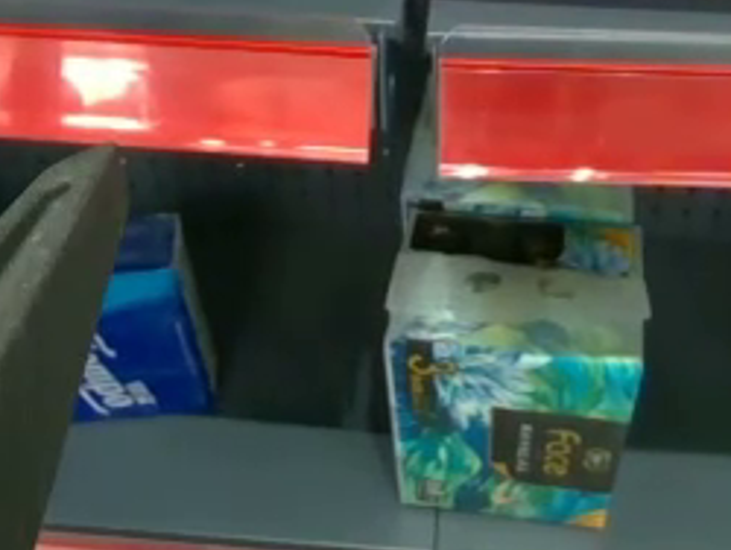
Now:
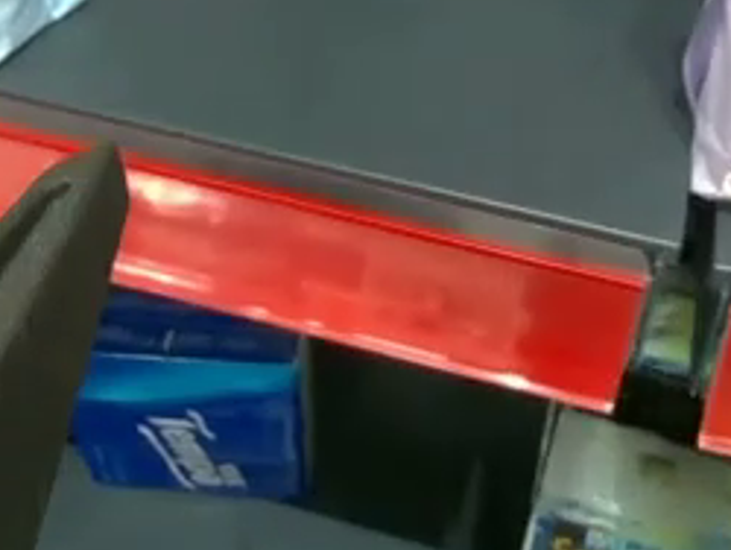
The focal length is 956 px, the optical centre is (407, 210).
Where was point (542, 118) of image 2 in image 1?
out of view
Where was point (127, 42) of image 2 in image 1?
out of view
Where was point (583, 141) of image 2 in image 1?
out of view
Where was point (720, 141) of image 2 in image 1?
out of view
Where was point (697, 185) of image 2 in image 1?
out of view
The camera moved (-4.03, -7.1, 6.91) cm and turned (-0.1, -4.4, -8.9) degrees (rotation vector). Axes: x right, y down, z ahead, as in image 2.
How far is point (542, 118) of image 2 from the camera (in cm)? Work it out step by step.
In image 1: out of view, so can't triangulate
Depth: about 27.8 cm
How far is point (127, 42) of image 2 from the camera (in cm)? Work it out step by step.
In image 1: out of view, so can't triangulate
Depth: about 29.6 cm
